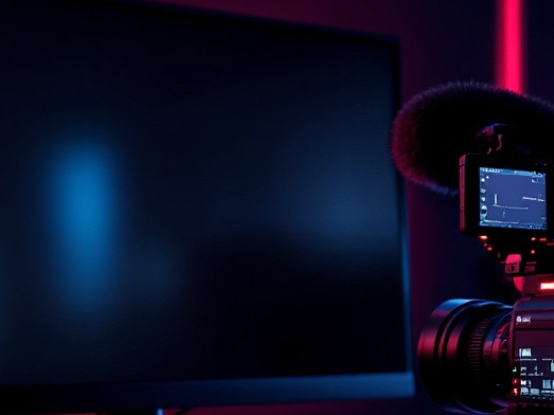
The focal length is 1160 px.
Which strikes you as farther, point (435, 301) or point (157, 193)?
point (435, 301)

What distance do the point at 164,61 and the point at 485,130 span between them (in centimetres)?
38

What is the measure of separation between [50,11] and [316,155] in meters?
0.35

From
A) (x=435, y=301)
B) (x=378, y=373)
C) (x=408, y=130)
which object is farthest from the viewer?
(x=435, y=301)

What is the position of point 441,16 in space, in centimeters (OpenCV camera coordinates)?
(31, -36, 219)

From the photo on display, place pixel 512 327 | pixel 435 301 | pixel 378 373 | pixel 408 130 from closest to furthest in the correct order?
pixel 512 327, pixel 408 130, pixel 378 373, pixel 435 301

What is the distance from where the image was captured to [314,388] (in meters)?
1.32

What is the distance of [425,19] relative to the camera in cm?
216

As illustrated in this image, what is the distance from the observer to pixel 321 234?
53.3 inches

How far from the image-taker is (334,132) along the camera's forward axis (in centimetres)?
139

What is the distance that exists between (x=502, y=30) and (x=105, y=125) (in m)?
1.32

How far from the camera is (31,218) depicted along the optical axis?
1148 mm

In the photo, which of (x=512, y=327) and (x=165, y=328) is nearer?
(x=512, y=327)

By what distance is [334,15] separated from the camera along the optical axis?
202cm

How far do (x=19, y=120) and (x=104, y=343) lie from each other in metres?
0.24

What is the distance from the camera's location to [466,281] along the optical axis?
2.17 metres

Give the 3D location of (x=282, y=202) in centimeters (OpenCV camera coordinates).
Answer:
(1, -1, 133)

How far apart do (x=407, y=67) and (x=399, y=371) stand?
2.82 feet

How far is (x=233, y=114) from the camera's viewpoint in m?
1.30

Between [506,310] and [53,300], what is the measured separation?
0.45 m

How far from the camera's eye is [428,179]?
1180 mm

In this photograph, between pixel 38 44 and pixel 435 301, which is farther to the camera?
pixel 435 301

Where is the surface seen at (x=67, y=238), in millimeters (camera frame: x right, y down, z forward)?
(-211, 32, 1165)
